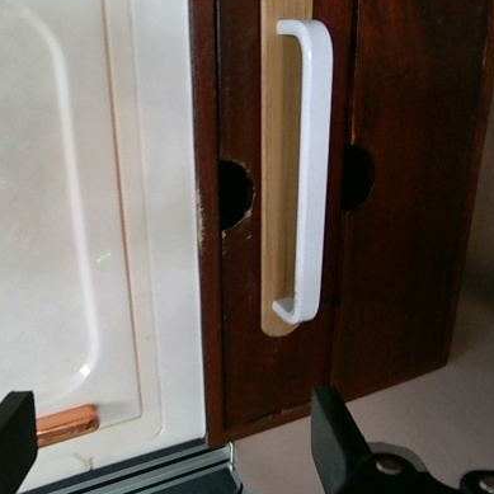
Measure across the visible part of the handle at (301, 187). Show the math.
Physical span ≈ 16.0 cm
Endpoints: (299, 322), (305, 21)
Apparent span = √((305 - 299)² + (322 - 21)²) = 301 px
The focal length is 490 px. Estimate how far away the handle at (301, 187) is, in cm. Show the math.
Distance from the camera = focal length × physical span / apparent span = 490 × 16.0 / 301 = 26.0 cm
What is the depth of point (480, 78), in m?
0.308
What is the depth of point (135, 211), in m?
0.260
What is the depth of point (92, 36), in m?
0.225
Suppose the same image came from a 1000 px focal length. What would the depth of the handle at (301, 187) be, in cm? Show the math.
Distance from the camera = focal length × physical span / apparent span = 1000 × 16.0 / 301 = 53.2 cm
